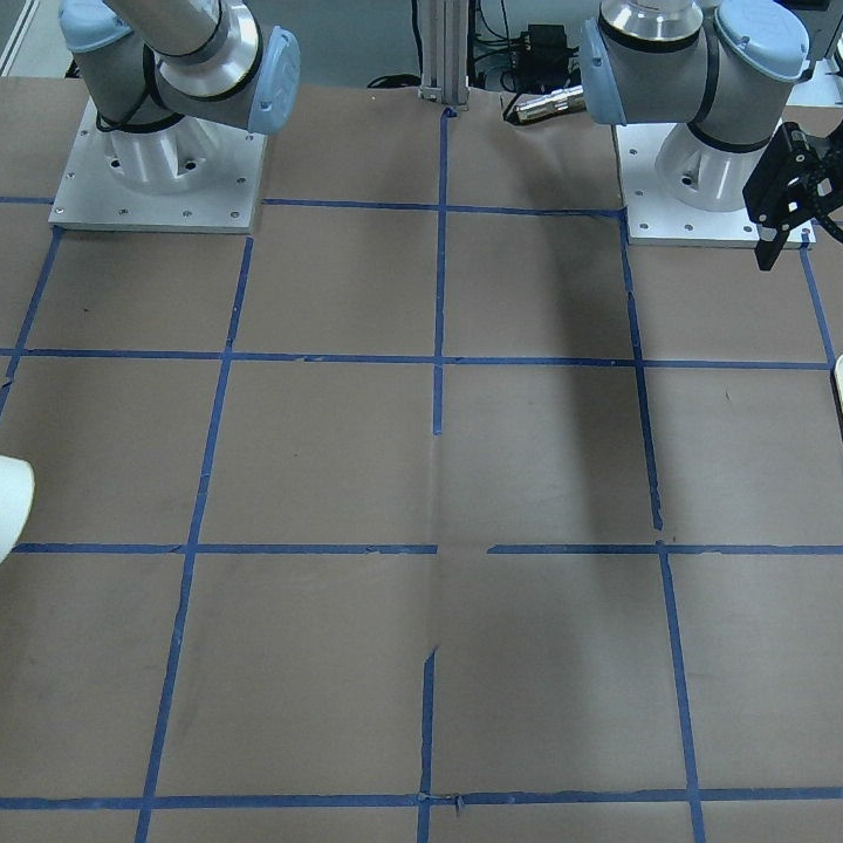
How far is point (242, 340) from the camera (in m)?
0.975
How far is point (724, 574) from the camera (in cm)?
85.3
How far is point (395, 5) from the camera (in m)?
2.328
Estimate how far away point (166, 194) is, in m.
1.058
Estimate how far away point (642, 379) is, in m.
0.968
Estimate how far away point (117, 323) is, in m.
0.977
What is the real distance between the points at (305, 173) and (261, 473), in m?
0.450
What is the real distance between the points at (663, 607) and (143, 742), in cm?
51.1
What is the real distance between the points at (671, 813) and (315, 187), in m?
0.863
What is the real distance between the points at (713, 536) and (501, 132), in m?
0.649
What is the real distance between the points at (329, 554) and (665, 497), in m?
0.365
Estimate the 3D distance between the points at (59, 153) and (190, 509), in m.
0.581
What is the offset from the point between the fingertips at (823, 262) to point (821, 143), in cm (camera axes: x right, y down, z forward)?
-3.7, -5.3, -8.9
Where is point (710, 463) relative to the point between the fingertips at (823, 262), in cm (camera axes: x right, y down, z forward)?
0.7, 15.6, 34.0
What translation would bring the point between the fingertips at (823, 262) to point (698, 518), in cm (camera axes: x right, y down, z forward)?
-1.4, 21.4, 30.7
